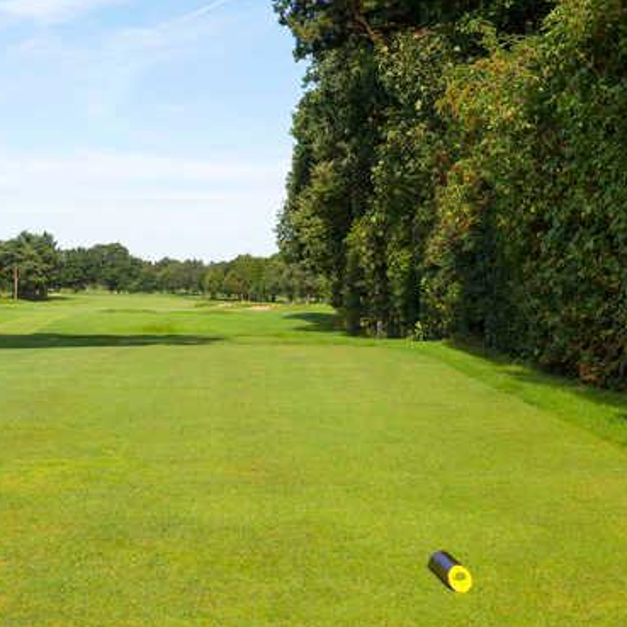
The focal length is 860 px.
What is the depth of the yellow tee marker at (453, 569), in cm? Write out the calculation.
Edge pixels: (431, 554), (470, 590)
Real size parallel to the image plane ≈ 25.1 cm
Size in pixels = √((470 − 431)² + (590 − 554)²) = 53 px
Depth = focal length × real size ÷ size in pixels = 860 × 25.1 ÷ 53 = 407.3 cm
